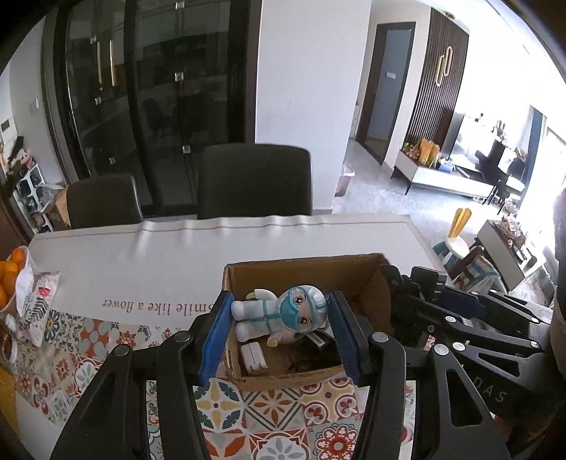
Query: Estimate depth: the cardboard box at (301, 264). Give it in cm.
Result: Around 27.8 cm.
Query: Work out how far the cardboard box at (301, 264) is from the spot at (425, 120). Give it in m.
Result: Around 2.574 m.
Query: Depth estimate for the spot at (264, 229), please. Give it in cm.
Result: About 52.4 cm.
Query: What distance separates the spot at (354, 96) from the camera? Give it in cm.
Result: That's 101.1 cm.
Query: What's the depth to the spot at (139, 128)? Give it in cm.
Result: 103.6 cm from the camera.
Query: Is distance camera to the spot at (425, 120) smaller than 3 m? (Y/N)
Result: Y
